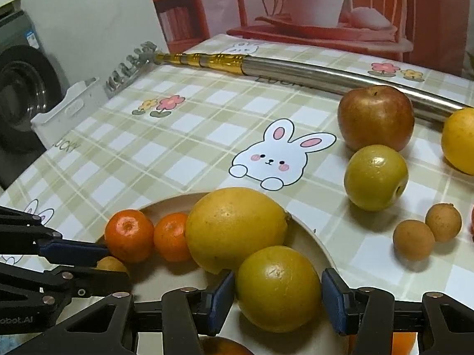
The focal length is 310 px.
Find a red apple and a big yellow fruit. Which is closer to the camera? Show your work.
Red apple: at (374, 114), depth ≈ 22.6 cm
Big yellow fruit: at (231, 224), depth ≈ 16.6 cm
Compare the depths: 16.6 < 22.6
Closer: big yellow fruit
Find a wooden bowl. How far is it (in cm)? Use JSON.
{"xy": [155, 276], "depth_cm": 20.8}
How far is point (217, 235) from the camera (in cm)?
16.5
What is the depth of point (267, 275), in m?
0.15
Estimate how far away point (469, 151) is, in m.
0.21
